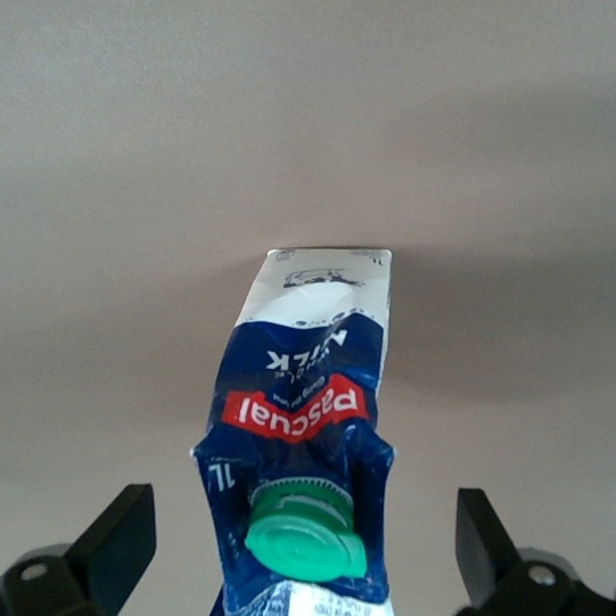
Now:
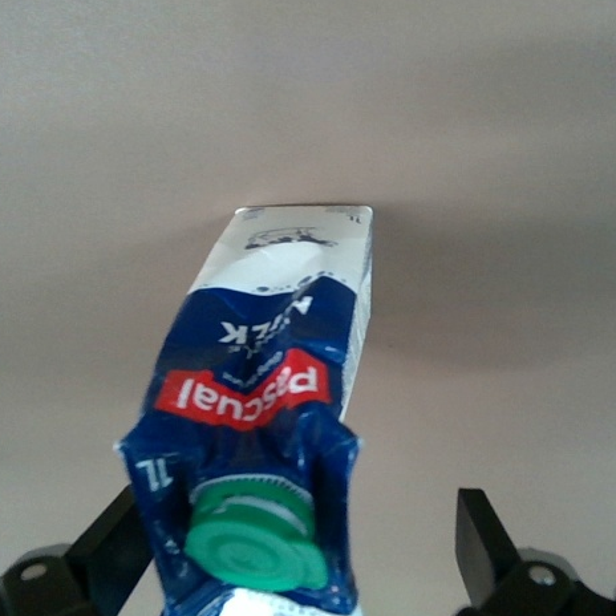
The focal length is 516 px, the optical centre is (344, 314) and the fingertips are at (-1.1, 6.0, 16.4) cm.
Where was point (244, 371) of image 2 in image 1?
[290, 393]
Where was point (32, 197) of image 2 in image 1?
[81, 235]
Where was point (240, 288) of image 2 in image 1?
[282, 322]
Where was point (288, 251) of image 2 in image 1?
[322, 290]
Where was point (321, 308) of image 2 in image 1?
[355, 340]
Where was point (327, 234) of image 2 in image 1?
[355, 275]
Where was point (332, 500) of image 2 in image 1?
[370, 502]
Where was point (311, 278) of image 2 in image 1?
[344, 314]
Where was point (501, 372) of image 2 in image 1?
[508, 402]
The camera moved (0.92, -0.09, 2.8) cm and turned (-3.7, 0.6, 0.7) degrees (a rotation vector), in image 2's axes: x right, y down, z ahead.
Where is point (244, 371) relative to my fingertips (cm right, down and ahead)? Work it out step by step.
In image 1: (290, 393)
Lens distortion: small
With the camera's turn undone = (290, 393) rotated by (3.7, -0.6, -0.7) degrees = (286, 360)
Disparity in x = 286 - 244 = 42 px
Pixels from centre = 286 - 344 = -58 px
Depth = (focal length × move right - pixels from centre × move ahead) / disparity = (516 × 0.92 - (-58) × 2.8) / 42 = (474.72 - (-162.4)) / 42 = 637.12 / 42 = 15.2 cm
Right of the camera = (x - centre x) × depth / focal length = (244 - 344) × 15.2 / 516 = -2.9 cm
Down from the camera = (y - centre y) × depth / focal length = (371 - 314) × 15.2 / 516 = 1.7 cm
From the fingertips = (right, down, depth) - fingertips = (-2.9, 1.7, 15.2) - (-1.1, 6.0, 16.4) = (-1.8, -4.3, -1.2) cm
Is that point where the fingertips would close? no
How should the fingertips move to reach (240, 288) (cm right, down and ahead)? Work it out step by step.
In image 1: (282, 322)
Lens distortion: small
With the camera's turn undone = (282, 322) rotated by (3.7, -0.6, -0.7) degrees = (276, 289)
Disparity in x = 276 - 240 = 36 px
Pixels from centre = 276 - 344 = -68 px
Depth = (focal length × move right - pixels from centre × move ahead) / disparity = (516 × 0.92 - (-68) × 2.8) / 36 = (474.72 - (-190.4)) / 36 = 665.12 / 36 = 18.5 cm
Right of the camera = (x - centre x) × depth / focal length = (240 - 344) × 18.5 / 516 = -3.7 cm
Down from the camera = (y - centre y) × depth / focal length = (288 - 314) × 18.5 / 516 = -0.9 cm
From the fingertips = (right, down, depth) - fingertips = (-3.7, -0.9, 18.5) - (-1.1, 6.0, 16.4) = (-2.6, -6.9, 2.1) cm
Is that point where the fingertips would close? no
